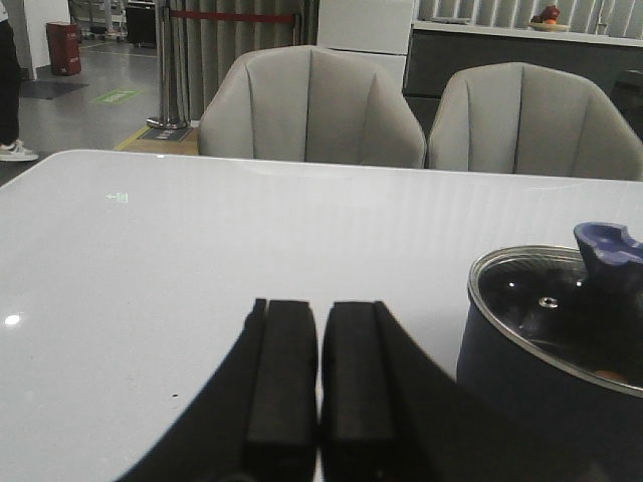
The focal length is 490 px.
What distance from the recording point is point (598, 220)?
0.72m

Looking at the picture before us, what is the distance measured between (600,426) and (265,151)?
94.6 cm

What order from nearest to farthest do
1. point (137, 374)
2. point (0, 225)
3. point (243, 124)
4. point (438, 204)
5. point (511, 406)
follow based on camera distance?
point (511, 406) → point (137, 374) → point (0, 225) → point (438, 204) → point (243, 124)

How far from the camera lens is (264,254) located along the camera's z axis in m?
0.55

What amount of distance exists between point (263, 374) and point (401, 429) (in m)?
0.03

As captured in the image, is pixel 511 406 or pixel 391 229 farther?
pixel 391 229

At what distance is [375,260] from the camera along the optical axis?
0.55 m

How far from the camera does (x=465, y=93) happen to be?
3.739 ft

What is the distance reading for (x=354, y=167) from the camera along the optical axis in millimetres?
868

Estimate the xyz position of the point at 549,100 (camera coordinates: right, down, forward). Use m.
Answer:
(0.530, -0.276, 1.162)

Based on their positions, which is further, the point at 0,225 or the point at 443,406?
the point at 0,225

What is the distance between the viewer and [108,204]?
2.100 ft

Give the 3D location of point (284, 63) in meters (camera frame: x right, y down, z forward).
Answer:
(-0.085, -0.353, 1.124)

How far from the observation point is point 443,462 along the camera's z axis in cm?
6.1

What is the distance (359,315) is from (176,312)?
361 mm

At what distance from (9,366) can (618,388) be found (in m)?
0.39

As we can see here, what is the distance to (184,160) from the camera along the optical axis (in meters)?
0.83

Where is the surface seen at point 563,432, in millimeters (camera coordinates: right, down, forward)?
(134, 119, 276)

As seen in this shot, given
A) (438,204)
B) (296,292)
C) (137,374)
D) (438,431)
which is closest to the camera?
(438,431)

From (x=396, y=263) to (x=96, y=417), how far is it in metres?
0.33

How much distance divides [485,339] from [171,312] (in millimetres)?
267

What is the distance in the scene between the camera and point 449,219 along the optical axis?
0.68 meters

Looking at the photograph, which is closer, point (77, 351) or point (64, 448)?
point (64, 448)
